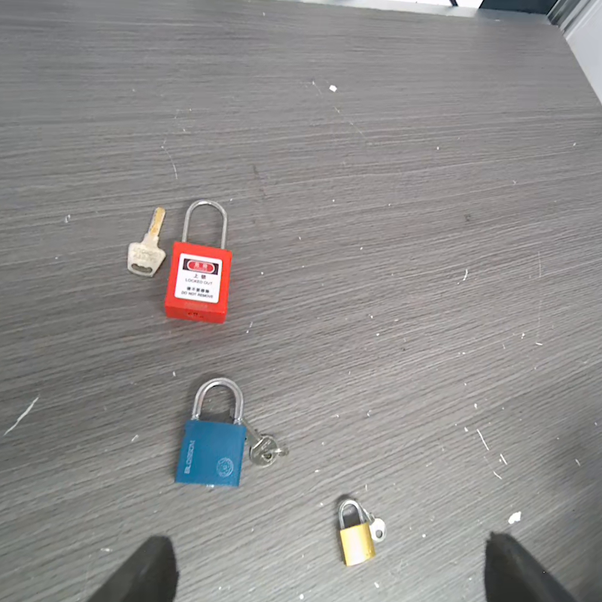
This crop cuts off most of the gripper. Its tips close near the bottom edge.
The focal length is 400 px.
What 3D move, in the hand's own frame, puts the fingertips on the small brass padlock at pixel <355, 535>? 2.1 cm to the right; 13.7 cm down; 11.4 cm forward
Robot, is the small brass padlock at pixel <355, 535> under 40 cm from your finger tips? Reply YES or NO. YES
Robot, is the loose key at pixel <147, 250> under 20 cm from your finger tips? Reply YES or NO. NO
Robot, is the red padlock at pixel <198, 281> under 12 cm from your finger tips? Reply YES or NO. NO
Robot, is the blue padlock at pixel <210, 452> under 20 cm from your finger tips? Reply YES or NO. YES
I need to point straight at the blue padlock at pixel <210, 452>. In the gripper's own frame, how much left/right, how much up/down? 6.8 cm to the left; 8.2 cm down
